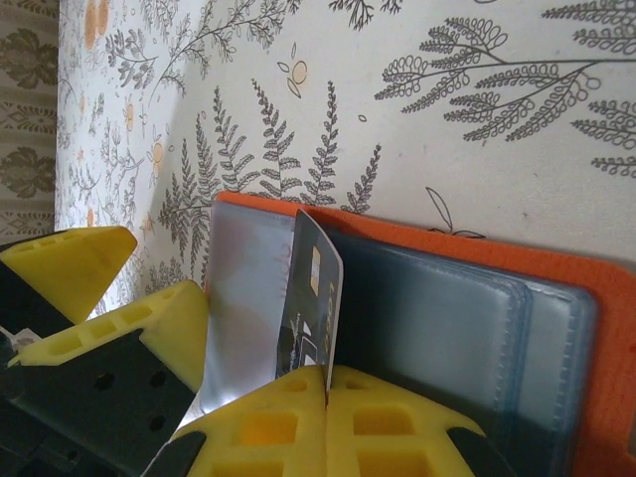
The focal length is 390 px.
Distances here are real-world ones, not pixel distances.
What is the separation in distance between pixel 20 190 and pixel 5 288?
402mm

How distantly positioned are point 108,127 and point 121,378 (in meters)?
0.231

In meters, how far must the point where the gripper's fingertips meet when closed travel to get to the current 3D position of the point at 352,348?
0.014

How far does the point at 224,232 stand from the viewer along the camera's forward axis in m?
0.156

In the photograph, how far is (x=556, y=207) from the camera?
0.073m

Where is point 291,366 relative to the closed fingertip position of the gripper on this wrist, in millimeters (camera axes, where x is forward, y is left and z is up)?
(24, 10, -3)

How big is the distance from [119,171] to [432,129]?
0.814 feet

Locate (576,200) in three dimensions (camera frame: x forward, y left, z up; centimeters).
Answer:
(7.0, -4.7, 0.7)

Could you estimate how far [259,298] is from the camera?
0.451ft

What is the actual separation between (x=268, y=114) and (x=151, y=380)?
3.99 inches

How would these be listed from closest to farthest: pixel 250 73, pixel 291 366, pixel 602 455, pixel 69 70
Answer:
pixel 602 455 < pixel 291 366 < pixel 250 73 < pixel 69 70

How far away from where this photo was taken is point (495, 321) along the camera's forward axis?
74 mm

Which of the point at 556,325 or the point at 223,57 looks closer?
the point at 556,325

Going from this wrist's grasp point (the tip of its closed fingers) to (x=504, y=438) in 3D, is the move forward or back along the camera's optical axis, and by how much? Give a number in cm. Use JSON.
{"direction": "back", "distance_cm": 1.9}

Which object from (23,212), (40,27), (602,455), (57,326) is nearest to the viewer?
(602,455)

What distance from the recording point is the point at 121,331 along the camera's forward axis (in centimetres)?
12.9

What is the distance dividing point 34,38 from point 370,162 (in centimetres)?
56.3

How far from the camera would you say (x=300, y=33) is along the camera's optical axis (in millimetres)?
125

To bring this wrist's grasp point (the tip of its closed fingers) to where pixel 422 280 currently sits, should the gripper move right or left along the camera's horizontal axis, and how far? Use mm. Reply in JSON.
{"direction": "right", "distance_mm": 22}

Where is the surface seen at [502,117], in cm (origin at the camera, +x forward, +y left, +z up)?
(8.0, -3.7, 2.5)

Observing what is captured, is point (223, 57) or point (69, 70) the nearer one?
point (223, 57)

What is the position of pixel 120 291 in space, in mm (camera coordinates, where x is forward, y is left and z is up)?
(280, 145, -39)

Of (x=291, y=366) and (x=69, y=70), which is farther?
(x=69, y=70)

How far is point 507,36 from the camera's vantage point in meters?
0.078

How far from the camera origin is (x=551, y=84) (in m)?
0.073

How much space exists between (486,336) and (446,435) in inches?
0.89

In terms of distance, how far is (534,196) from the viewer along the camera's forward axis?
0.076 metres
